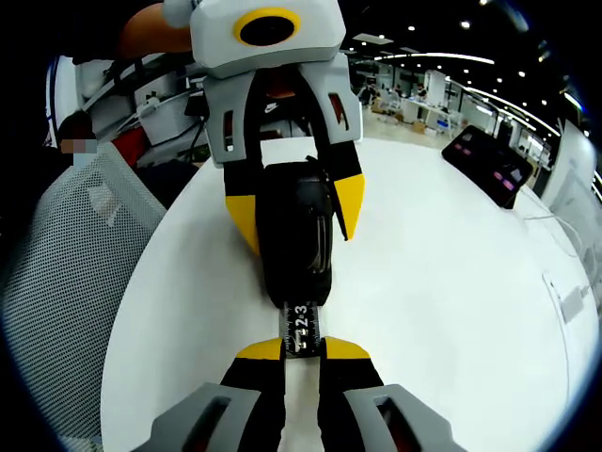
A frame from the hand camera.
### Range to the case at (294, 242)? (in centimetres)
I'd say 11.6 centimetres.

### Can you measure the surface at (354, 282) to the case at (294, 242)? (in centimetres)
Looks like 7.3 centimetres.

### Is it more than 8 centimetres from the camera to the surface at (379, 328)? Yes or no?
yes

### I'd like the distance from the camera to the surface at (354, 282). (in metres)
Somewhere near 0.160 metres.

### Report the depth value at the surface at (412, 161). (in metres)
The surface at (412, 161) sits about 0.334 metres away.

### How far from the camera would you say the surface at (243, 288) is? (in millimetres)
162 millimetres.

